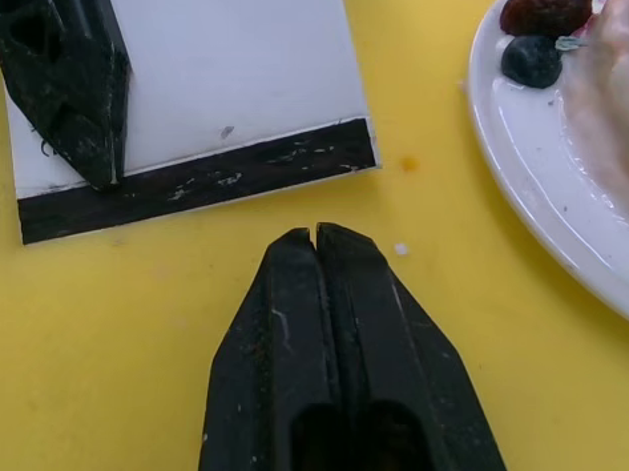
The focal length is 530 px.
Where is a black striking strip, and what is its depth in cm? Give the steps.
Location: (329, 151)
Endpoints: (22, 224), (370, 141)
Size in the image = sqrt((370 - 22)**2 + (224 - 141)**2) = 358 px
Real size ~ 7.8 cm
Distance from the camera = focal length * real size / size in the image = 530 * 7.8 / 358 = 11.5 cm
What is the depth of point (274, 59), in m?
0.117
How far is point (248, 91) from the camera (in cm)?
11.7
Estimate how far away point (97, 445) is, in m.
0.101
